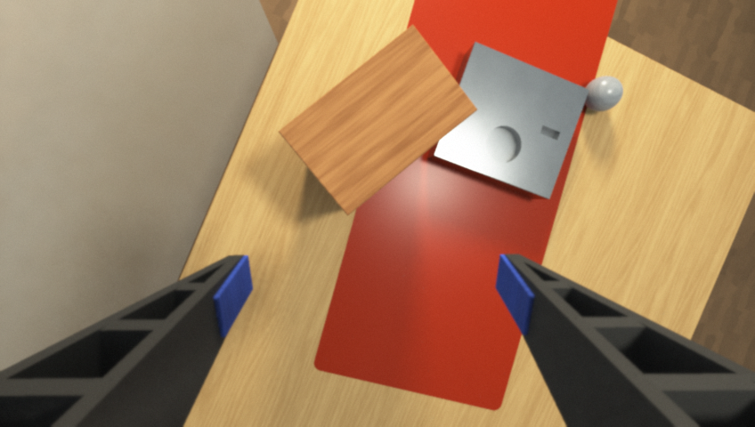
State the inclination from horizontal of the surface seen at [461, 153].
0 degrees.
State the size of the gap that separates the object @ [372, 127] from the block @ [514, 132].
1.1 centimetres.
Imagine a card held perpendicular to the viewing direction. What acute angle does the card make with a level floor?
6 degrees.
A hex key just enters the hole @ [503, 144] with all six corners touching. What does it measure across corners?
4.4 centimetres.
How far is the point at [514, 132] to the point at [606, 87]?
12.4 centimetres.
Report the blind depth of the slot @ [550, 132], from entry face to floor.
0.9 centimetres.
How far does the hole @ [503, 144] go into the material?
1.2 centimetres.
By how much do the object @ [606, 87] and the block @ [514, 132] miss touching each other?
0.8 centimetres.
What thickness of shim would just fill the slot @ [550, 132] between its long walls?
1.0 centimetres.
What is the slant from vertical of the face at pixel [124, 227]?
0 degrees.
